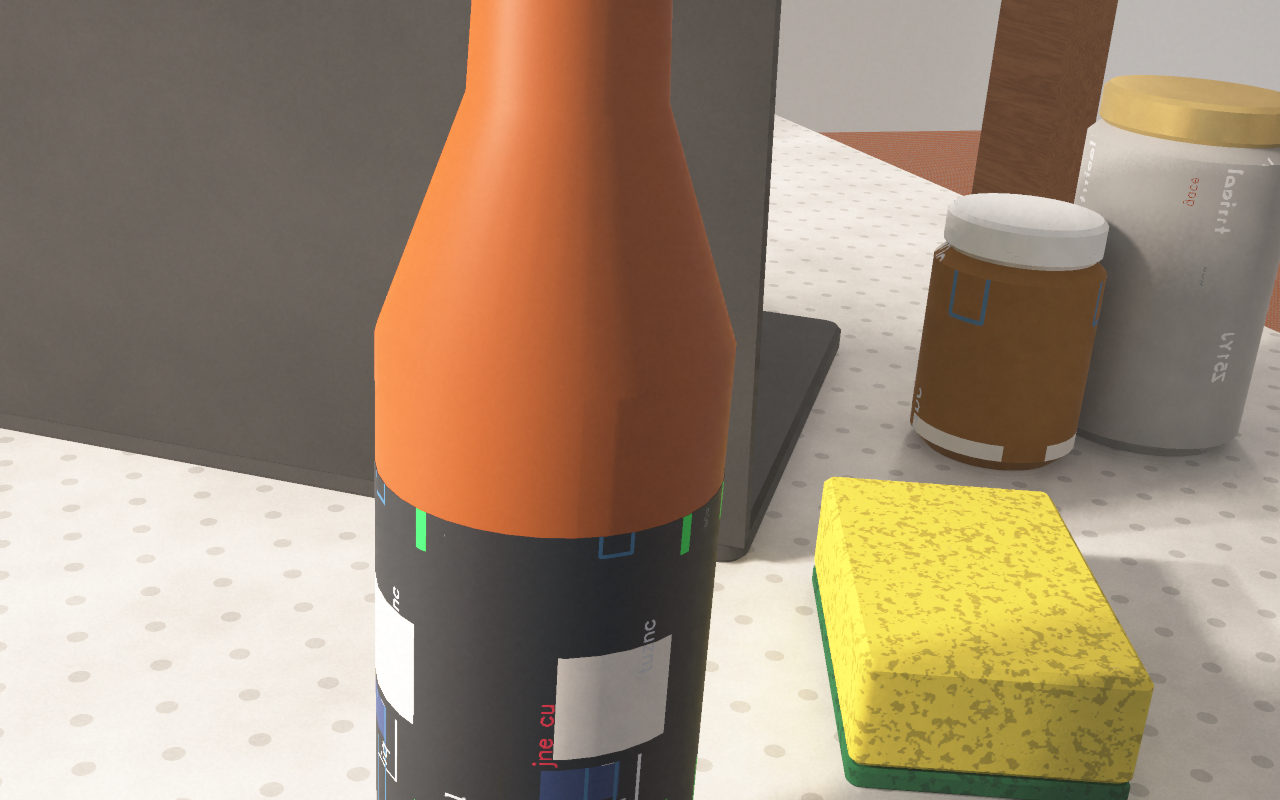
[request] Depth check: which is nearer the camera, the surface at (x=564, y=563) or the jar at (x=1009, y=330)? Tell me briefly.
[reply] Closer: the surface at (x=564, y=563)
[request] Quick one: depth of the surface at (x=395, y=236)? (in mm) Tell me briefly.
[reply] 418 millimeters.
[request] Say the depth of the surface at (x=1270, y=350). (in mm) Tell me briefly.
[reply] Somewhere near 698 millimeters.
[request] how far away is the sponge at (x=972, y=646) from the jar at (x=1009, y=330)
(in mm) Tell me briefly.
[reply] It comes to 195 millimeters.
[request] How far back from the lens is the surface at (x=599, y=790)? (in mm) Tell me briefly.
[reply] Close to 236 millimeters.
